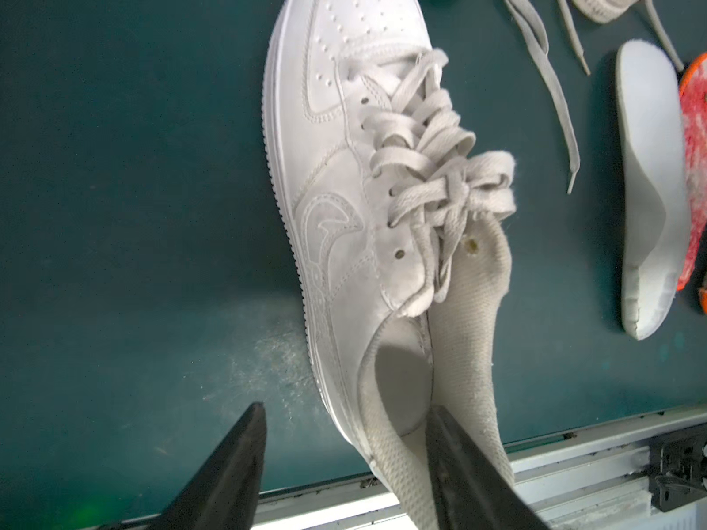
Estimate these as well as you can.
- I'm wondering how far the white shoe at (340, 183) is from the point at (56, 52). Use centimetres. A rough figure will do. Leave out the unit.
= 17
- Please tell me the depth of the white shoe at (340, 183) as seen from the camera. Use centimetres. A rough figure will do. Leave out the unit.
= 14
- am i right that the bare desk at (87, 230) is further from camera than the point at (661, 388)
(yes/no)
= no
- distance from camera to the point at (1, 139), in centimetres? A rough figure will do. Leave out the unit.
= 15
